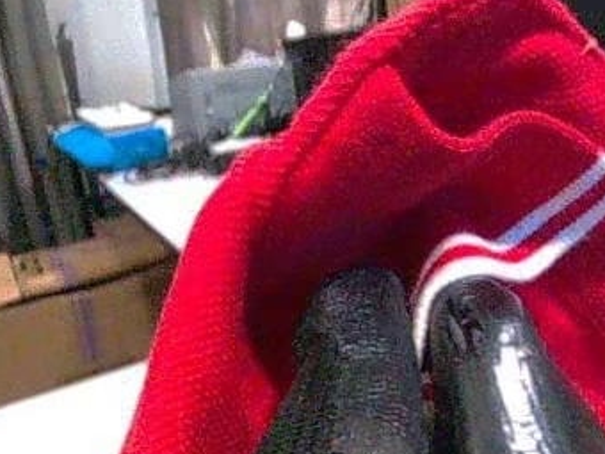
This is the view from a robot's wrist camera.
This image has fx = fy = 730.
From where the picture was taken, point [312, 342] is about 7.4 centimetres away.
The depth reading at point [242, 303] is 8.6 centimetres.
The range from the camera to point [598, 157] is 9.6 centimetres.
